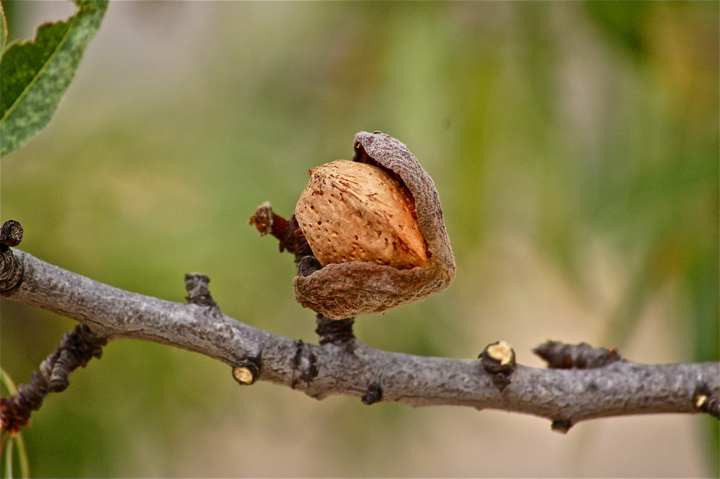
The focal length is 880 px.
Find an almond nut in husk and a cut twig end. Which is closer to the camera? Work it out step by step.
Almond nut in husk: at (386, 219), depth ≈ 17.2 cm
Cut twig end: at (499, 363), depth ≈ 21.1 cm
Comparison: 17.2 < 21.1
Answer: almond nut in husk
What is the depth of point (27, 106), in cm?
17.1
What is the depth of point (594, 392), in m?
0.230
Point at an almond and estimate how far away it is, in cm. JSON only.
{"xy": [360, 216], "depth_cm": 17.4}
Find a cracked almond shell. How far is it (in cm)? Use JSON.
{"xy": [375, 277], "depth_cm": 17.0}
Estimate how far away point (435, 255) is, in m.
0.173
